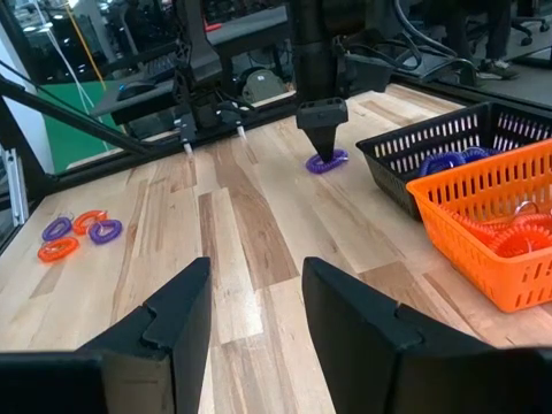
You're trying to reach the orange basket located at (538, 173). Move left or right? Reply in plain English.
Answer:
To bring the tool in line with the orange basket located at (538, 173), nudge it right.
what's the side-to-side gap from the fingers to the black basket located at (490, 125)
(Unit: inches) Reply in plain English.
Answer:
The horizontal offset in the image from the tool tip to the black basket located at (490, 125) is 10.6 in right.
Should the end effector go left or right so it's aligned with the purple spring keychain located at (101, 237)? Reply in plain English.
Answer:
The purple spring keychain located at (101, 237) is positioned to the gripper's left.
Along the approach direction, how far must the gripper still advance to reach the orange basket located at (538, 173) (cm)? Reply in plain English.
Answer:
The gripper's remaining advance to be level with the orange basket located at (538, 173) is 20.0 cm.
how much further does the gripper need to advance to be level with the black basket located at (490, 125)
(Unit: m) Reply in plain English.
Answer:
Only counting the approach direction, the black basket located at (490, 125) is forward of the fingertip plane by 0.307 m.
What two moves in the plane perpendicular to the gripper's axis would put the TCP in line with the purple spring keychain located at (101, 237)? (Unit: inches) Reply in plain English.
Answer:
To center the purple spring keychain located at (101, 237) on the tool axis, the gripper moves 7.1 in left and 6.2 in down.
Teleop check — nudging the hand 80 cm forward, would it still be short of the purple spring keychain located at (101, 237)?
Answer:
no
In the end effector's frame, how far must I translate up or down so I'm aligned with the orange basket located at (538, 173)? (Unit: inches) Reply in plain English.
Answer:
The TCP, moving up or down in the tool frame to center on the orange basket located at (538, 173), needs to go 0.9 in down.
